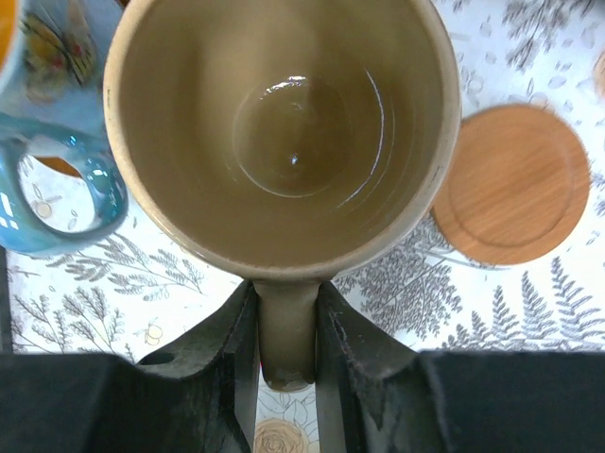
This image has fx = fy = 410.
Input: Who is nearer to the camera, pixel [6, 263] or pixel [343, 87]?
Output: Looks like pixel [343, 87].
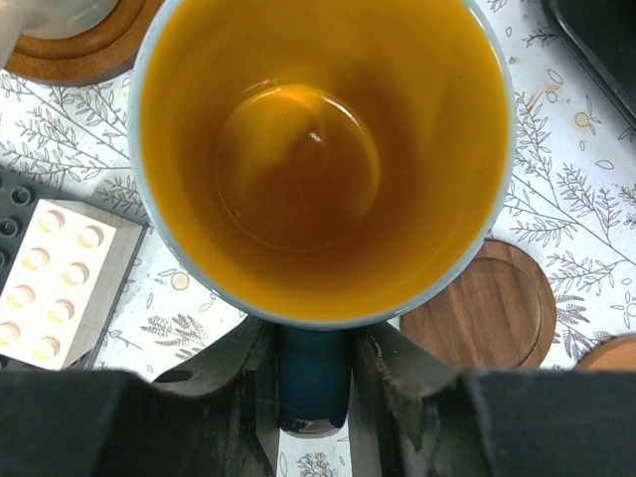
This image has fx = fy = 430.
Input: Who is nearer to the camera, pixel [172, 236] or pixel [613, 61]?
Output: Looks like pixel [172, 236].
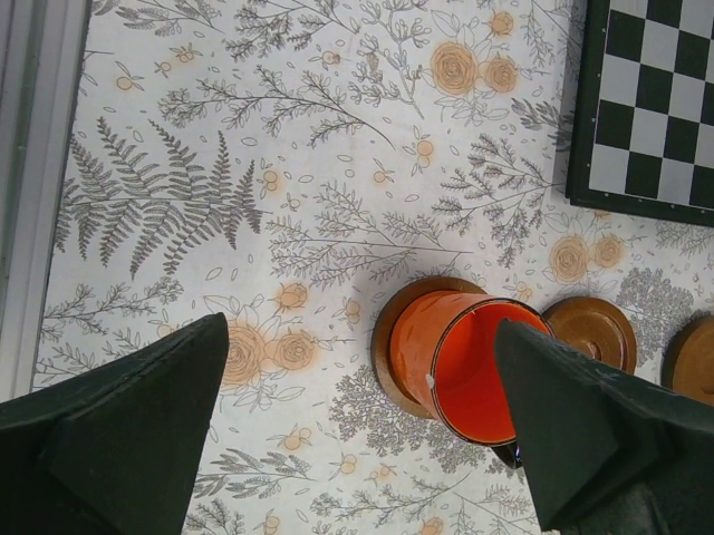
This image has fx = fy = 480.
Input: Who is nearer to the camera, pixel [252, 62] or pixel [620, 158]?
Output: Looks like pixel [252, 62].
